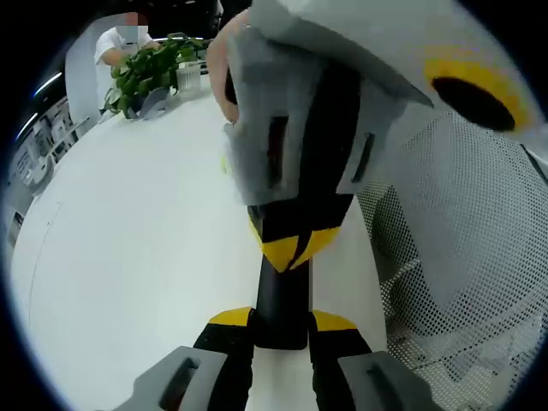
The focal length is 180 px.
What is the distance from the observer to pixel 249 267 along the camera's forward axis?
14.6 centimetres

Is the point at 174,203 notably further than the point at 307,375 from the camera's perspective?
Yes

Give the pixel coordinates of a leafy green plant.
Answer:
(150, 73)

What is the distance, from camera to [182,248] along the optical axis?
14.8 cm

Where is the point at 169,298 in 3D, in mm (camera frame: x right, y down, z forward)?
(-96, 64, 118)

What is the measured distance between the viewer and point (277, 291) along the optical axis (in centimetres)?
12.3

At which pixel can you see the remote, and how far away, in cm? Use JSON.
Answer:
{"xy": [282, 291], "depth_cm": 12.3}

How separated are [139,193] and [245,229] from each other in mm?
164

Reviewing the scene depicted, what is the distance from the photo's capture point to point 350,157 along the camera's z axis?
74 mm

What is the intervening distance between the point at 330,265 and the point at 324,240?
0.175 feet

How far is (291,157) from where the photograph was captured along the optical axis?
0.064 meters

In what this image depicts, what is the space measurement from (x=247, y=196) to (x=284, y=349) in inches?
4.13

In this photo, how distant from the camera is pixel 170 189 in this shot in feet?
0.625

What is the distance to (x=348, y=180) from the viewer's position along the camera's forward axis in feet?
0.274

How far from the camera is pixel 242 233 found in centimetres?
16.5

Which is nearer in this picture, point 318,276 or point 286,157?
point 286,157

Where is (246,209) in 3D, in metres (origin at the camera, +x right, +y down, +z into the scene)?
(-0.039, -0.012, 0.182)

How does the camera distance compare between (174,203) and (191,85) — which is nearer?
(174,203)

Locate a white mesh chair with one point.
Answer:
(471, 257)

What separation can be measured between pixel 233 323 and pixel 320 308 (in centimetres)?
7.6
